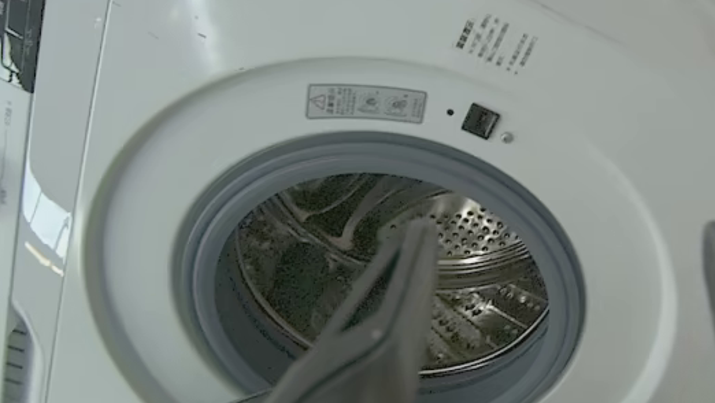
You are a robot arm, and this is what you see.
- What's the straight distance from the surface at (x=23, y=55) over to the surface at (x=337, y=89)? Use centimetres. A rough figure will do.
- I get 20 cm.
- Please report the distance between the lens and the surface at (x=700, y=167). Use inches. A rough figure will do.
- The depth is 18 in.
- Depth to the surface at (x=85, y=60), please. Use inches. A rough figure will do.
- The depth is 20 in.
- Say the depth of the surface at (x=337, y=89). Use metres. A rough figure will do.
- 0.50 m or so.
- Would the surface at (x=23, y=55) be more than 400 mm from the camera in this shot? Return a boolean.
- true
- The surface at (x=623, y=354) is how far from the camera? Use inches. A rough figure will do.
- It's about 23 in away.
